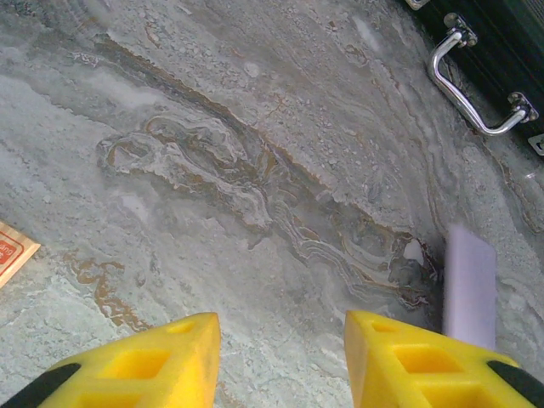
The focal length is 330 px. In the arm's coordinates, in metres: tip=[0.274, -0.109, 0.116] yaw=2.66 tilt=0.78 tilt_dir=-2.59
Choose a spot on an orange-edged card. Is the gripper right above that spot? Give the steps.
Orange-edged card: pixel (14, 251)
Going straight down, the gripper lands at: (196, 302)
Error right in the image ~ -0.085 m
Error up in the image ~ 0.024 m
Image right, in the arm's axes = (cos(yaw), sin(yaw)) = (cos(2.66), sin(2.66)) = (-0.886, 0.463)
Image up, in the arm's axes = (-sin(yaw), cos(yaw)) = (-0.463, -0.886)
Move = error right * image right + error up * image up = -0.085 * (-0.886, 0.463) + 0.024 * (-0.463, -0.886) = (0.064, -0.061) m
Target = tip + move = (0.274, -0.109) + (0.064, -0.061) = (0.338, -0.170) m
Distance to move = sqrt(0.064**2 + (-0.061)**2) = 0.088 m
Lined up (within 0.02 m)? 0.088 >= 0.02, so no
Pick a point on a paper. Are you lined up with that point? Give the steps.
Paper: pixel (469, 285)
Going straight down, the gripper lands at: (196, 302)
Error right in the image ~ 0.224 m
Error up in the image ~ 0.005 m
Image right, in the arm's axes = (cos(yaw), sin(yaw)) = (cos(2.66), sin(2.66)) = (-0.886, 0.463)
Image up, in the arm's axes = (-sin(yaw), cos(yaw)) = (-0.463, -0.886)
Move = error right * image right + error up * image up = 0.224 * (-0.886, 0.463) + 0.005 * (-0.463, -0.886) = (-0.201, 0.099) m
Target = tip + move = (0.274, -0.109) + (-0.201, 0.099) = (0.073, -0.010) m
Distance to move = sqrt((-0.201)**2 + 0.099**2) = 0.224 m
Lined up (within 0.02 m)? 0.224 >= 0.02, so no
